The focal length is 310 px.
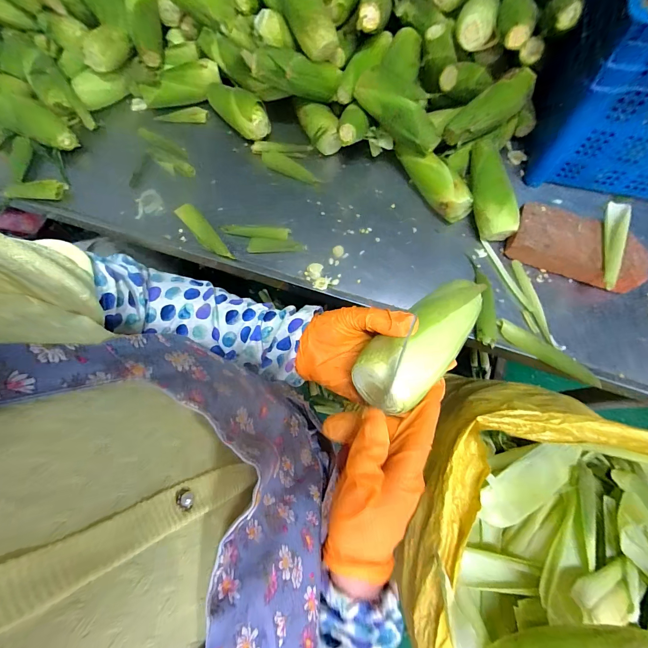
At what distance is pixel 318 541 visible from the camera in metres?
0.254

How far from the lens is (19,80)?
0.771 meters

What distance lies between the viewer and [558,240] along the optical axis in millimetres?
581

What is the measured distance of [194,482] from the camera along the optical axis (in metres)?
0.198

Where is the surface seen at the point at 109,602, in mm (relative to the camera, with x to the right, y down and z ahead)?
(-97, 126, 142)

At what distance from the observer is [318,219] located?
0.694 m

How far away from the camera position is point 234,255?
0.650 metres

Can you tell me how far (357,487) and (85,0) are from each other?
1.161 m

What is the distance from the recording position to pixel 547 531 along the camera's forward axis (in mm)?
408

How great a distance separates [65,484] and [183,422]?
0.227 feet

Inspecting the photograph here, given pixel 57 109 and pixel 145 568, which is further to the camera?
pixel 57 109

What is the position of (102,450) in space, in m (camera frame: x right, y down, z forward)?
(-0.119, 0.068, 0.169)

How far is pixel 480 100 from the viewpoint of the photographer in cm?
61.8

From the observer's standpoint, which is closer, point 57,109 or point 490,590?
point 490,590

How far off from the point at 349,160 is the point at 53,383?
739mm

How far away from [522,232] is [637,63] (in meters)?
0.258

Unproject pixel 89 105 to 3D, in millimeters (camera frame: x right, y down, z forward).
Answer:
(-579, -539, 775)

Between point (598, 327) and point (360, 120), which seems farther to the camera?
point (360, 120)

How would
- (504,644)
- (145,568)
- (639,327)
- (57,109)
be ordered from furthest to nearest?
1. (57,109)
2. (639,327)
3. (504,644)
4. (145,568)

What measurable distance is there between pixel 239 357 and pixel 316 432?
18.2 centimetres

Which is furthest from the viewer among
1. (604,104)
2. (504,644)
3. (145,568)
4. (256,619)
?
(604,104)

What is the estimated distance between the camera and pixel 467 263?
634 millimetres

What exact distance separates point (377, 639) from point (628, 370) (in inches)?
23.80
